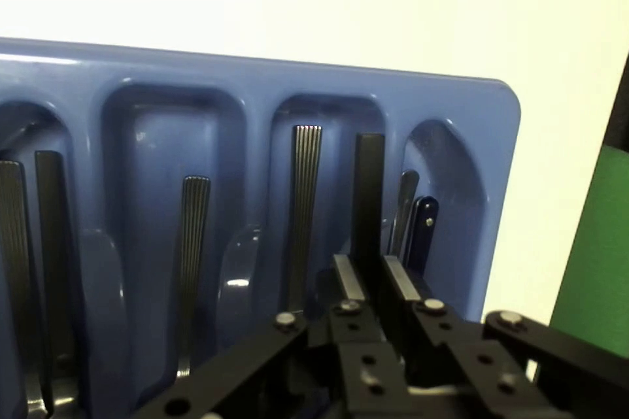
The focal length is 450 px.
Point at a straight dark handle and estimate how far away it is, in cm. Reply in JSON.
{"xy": [55, 234], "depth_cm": 20.6}
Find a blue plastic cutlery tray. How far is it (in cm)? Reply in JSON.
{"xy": [152, 116], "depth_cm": 21.1}
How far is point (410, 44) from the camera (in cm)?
25.1
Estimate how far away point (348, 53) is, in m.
0.241
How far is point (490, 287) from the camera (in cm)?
32.1
